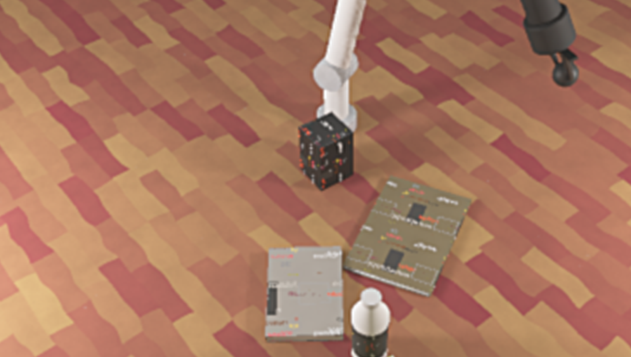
Along the camera's viewing axis, the bottle at <370, 328> is 4.1 ft out.
Along the camera's viewing axis, the point at <316, 252> is 4.8 ft out.
Along the camera's viewing axis, the book at <408, 236> is 4.9 ft out.
Along the camera's viewing axis, the box at <326, 151> is 5.0 ft out.
Along the camera's viewing axis, the point at <370, 266> is 4.8 ft out.
